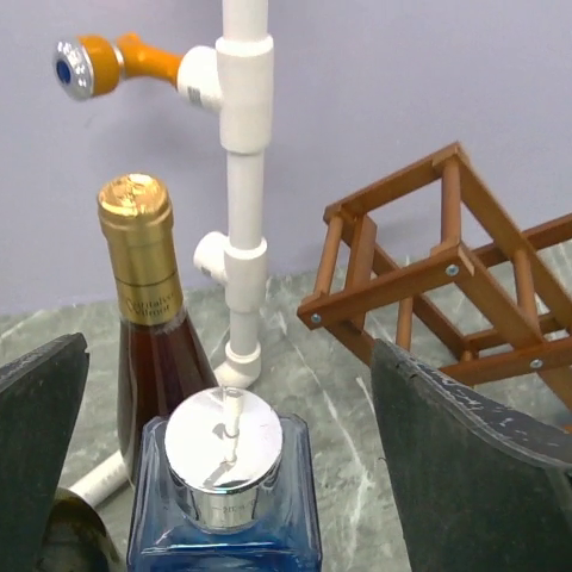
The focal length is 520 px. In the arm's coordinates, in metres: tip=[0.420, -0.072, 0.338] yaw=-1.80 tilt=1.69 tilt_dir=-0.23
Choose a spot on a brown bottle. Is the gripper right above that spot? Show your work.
Brown bottle: pixel (163, 374)
Going straight down, the gripper lands at: (229, 395)
Offset right in the picture: about -0.037 m
Offset up in the picture: about 0.062 m
Picture right, in the arm's axes = (cos(yaw), sin(yaw)) = (cos(-1.80), sin(-1.80)) = (-0.227, -0.974)
Picture up, in the arm's axes = (-sin(yaw), cos(yaw)) = (0.974, -0.227)
Move = offset right * picture right + offset up * picture up = -0.037 * (-0.227, -0.974) + 0.062 * (0.974, -0.227) = (0.069, 0.022) m
Target = tip + move = (0.420, -0.072) + (0.069, 0.022) = (0.489, -0.050) m
Length of the move = sqrt(0.069^2 + 0.022^2) = 0.072 m
Lined up (within 0.02 m)? 0.072 >= 0.02, so no
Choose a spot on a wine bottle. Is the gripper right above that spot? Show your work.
Wine bottle: pixel (76, 551)
Going straight down, the gripper lands at: (229, 395)
Offset right in the picture: about -0.070 m
Offset up in the picture: about -0.012 m
Picture right, in the arm's axes = (cos(yaw), sin(yaw)) = (cos(-1.80), sin(-1.80)) = (-0.227, -0.974)
Picture up, in the arm's axes = (-sin(yaw), cos(yaw)) = (0.974, -0.227)
Move = offset right * picture right + offset up * picture up = -0.070 * (-0.227, -0.974) + (-0.012) * (0.974, -0.227) = (0.004, 0.071) m
Target = tip + move = (0.420, -0.072) + (0.004, 0.071) = (0.424, -0.001) m
Length of the move = sqrt(0.004^2 + 0.071^2) = 0.071 m
Lined up (within 0.02 m)? 0.071 >= 0.02, so no
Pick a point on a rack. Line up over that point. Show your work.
Rack: pixel (571, 360)
Going straight down, the gripper lands at: (229, 395)
Offset right in the picture: about 0.223 m
Offset up in the picture: about 0.120 m
Picture right, in the arm's axes = (cos(yaw), sin(yaw)) = (cos(-1.80), sin(-1.80)) = (-0.227, -0.974)
Picture up, in the arm's axes = (-sin(yaw), cos(yaw)) = (0.974, -0.227)
Move = offset right * picture right + offset up * picture up = 0.223 * (-0.227, -0.974) + 0.120 * (0.974, -0.227) = (0.066, -0.244) m
Target = tip + move = (0.420, -0.072) + (0.066, -0.244) = (0.486, -0.316) m
Length of the move = sqrt(0.066^2 + (-0.244)^2) = 0.253 m
Already lined up (within 0.02 m)? 0.253 >= 0.02, so no
